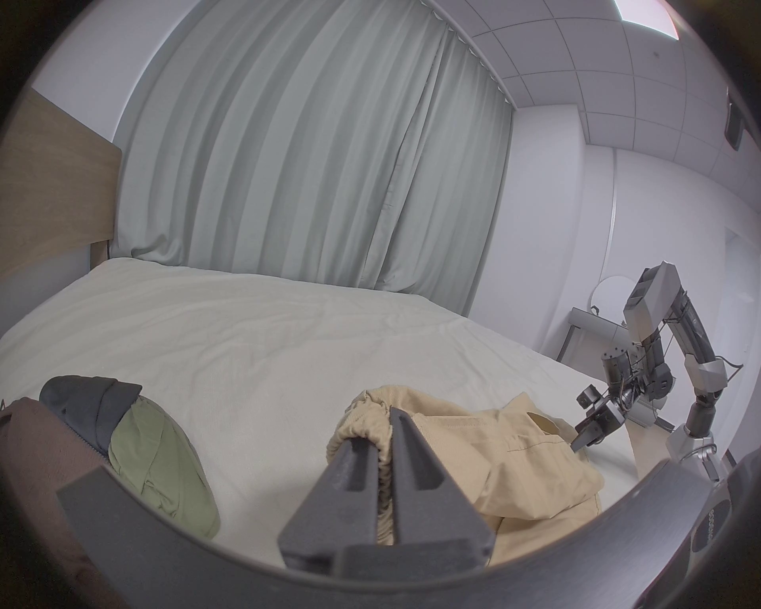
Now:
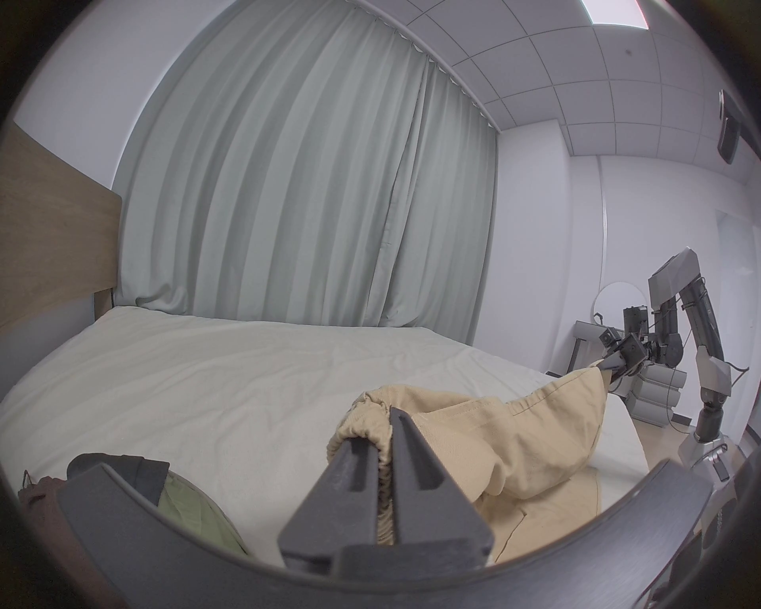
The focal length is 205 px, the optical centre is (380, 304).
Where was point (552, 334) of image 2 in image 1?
[547, 317]
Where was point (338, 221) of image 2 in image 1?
[340, 178]
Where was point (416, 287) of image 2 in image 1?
[416, 253]
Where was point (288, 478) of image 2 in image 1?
[262, 410]
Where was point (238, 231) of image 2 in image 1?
[237, 182]
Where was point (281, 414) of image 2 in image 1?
[265, 352]
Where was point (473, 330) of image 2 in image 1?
[471, 301]
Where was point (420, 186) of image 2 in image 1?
[428, 151]
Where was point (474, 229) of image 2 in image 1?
[480, 203]
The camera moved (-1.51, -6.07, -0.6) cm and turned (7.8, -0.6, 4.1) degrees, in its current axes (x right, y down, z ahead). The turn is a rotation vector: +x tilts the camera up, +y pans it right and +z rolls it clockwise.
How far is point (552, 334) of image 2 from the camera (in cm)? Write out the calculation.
Match in image 1: (547, 317)
Lens distortion: too large to triangulate
Estimated depth: about 172.7 cm
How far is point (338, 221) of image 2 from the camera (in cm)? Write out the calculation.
Match in image 1: (340, 178)
Lens distortion: too large to triangulate
Estimated depth: about 108.9 cm
